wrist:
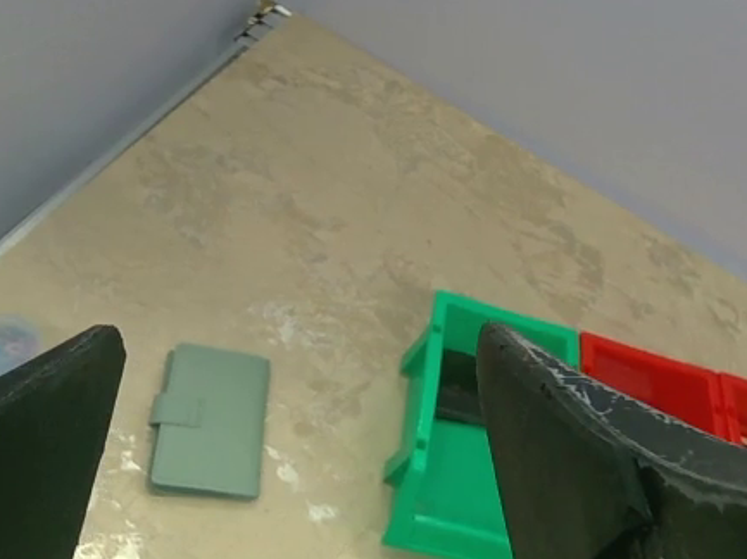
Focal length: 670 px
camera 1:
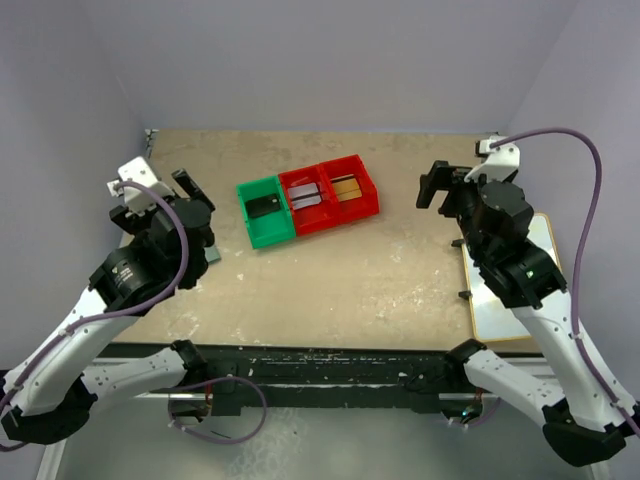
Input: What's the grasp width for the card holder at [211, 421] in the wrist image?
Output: 8.3 centimetres
